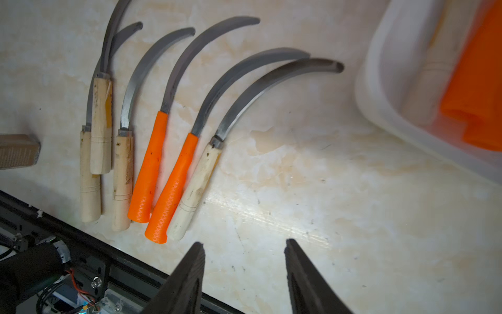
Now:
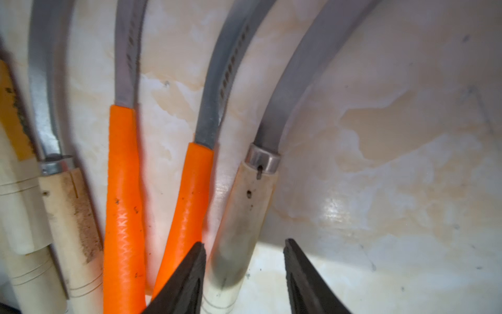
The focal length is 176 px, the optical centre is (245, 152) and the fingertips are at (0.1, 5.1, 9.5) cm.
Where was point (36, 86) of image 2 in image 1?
[127, 97]
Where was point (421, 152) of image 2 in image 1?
[276, 151]
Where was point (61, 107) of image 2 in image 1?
[133, 107]
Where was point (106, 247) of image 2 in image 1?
[140, 175]
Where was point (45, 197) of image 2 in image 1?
[117, 146]
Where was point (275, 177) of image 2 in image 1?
[220, 151]
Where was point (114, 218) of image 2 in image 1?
[147, 161]
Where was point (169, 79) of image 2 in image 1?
[185, 105]
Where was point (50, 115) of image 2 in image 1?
[129, 110]
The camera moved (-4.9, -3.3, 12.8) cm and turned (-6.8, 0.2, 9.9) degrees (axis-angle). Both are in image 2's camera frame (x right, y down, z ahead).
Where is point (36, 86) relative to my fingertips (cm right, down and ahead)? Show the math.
Match in image 1: (127, 97)
Lens distortion: small
Without the rotation = (127, 97) rotated by (6.8, -0.2, -9.9) degrees = (112, 96)
Disparity in x = 112 - 36 = 76 px
Pixels from centre = 112 - 245 = -133 px
Depth = (focal length × move right - pixels from centre × move ahead) / disparity = (176 × (-4.9) - (-133) × 12.8) / 76 = (-862.4 - (-1702.4)) / 76 = 840 / 76 = 11.1 cm
Right of the camera ≈ -13.2 cm
Down from the camera ≈ -3.8 cm
Offset = (right, down, depth) - fingertips = (-13.2, -3.8, 11.1) - (0.1, 5.1, 9.5) = (-13.3, -8.9, 1.6) cm
Between the fingers? no
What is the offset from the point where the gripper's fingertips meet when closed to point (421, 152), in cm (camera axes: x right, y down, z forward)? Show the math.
Match in image 1: (276, 151)
Lens distortion: small
Without the rotation = (276, 151) rotated by (6.8, -0.2, -9.9) degrees = (273, 125)
Disparity in x = 273 - 421 = -148 px
Pixels from centre = 273 - 245 = 28 px
Depth = (focal length × move right - pixels from centre × move ahead) / disparity = (176 × (-4.9) - 28 × 12.8) / (-148) = (-862.4 - 358.4) / (-148) = -1220.8 / (-148) = 8.2 cm
Right of the camera = (x - centre x) × depth / focal length = (421 - 245) × 8.2 / 176 = 8.2 cm
Down from the camera = (y - centre y) × depth / focal length = (152 - 152) × 8.2 / 176 = 0.0 cm
Offset = (right, down, depth) - fingertips = (8.2, 0.0, 8.2) - (0.1, 5.1, 9.5) = (8.1, -5.1, -1.3) cm
Between the fingers? no
